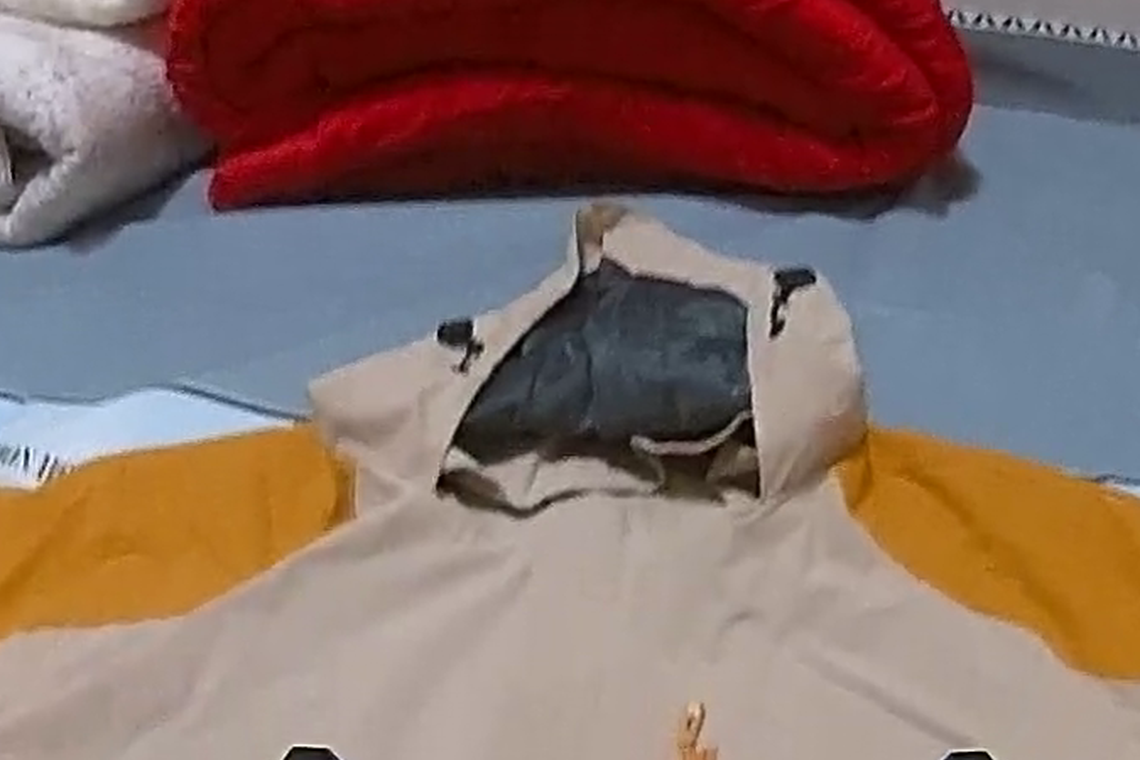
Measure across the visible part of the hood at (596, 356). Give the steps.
Actual size: about 22.4 cm
Endpoints: (350, 365), (852, 347)
Size in the image = sqrt((852 - 350)^2 + (365 - 347)^2) = 502 px
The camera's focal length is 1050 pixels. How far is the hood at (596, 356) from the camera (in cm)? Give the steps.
Depth = focal length * actual size / size in the image = 1050 * 22.4 / 502 = 46.9 cm
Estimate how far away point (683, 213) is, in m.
0.702
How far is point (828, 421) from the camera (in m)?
0.423
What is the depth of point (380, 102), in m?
0.694
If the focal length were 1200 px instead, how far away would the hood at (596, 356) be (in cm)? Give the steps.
Depth = focal length * actual size / size in the image = 1200 * 22.4 / 502 = 53.5 cm
